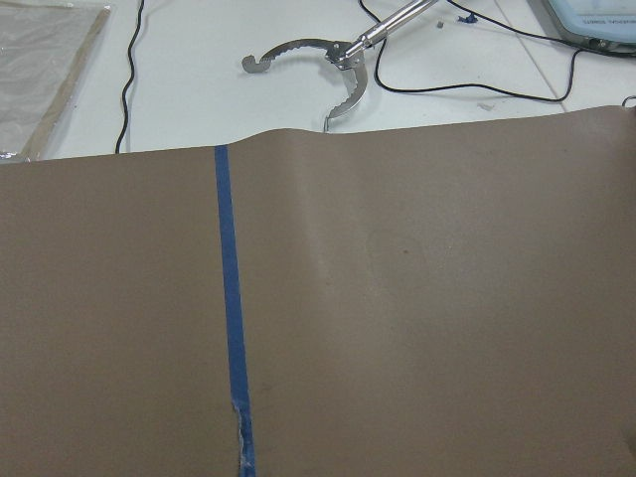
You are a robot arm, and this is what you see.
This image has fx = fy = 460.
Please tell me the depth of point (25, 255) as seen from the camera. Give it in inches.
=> 12.1 inches
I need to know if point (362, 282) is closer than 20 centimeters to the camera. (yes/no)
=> no
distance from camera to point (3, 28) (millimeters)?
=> 577 millimeters
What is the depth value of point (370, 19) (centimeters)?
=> 64.0 centimeters
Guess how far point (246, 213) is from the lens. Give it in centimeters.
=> 33.2 centimeters
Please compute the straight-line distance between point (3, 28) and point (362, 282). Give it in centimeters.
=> 58.5 centimeters
